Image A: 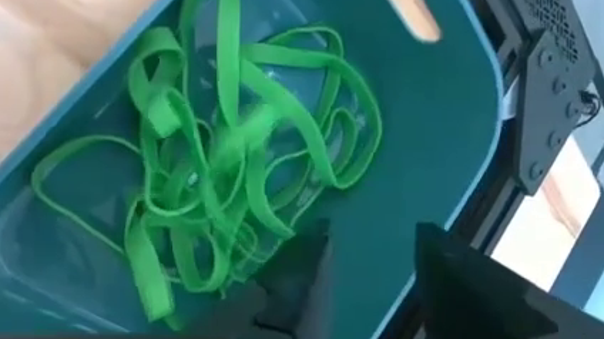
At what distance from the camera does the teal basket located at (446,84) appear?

About 15.3 centimetres.

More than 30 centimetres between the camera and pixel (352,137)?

No.

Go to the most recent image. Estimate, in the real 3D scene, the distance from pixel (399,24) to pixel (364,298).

About 9.0 centimetres.

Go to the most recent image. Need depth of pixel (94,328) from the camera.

About 15.2 centimetres.

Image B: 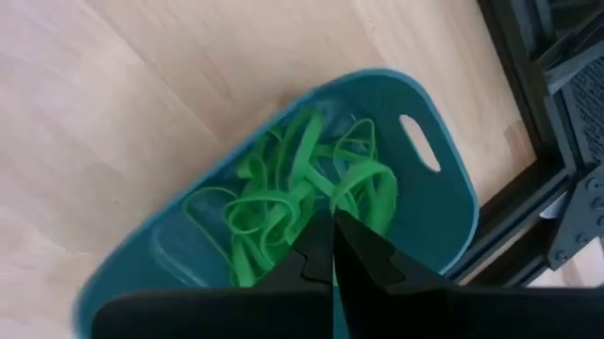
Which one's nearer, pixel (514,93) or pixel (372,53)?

Pixel (372,53).

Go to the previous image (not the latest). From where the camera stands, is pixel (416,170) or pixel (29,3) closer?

Pixel (29,3).

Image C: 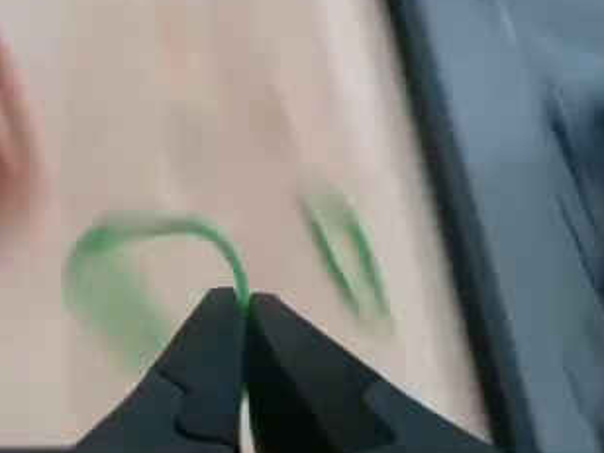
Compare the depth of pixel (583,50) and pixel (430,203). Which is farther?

Pixel (583,50).

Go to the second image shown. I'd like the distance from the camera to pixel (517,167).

About 21.9 centimetres.

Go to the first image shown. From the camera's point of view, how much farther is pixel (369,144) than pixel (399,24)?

About 2.9 centimetres.

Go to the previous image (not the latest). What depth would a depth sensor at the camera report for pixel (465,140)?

About 20.0 centimetres.

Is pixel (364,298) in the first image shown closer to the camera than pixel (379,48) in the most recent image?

Yes.

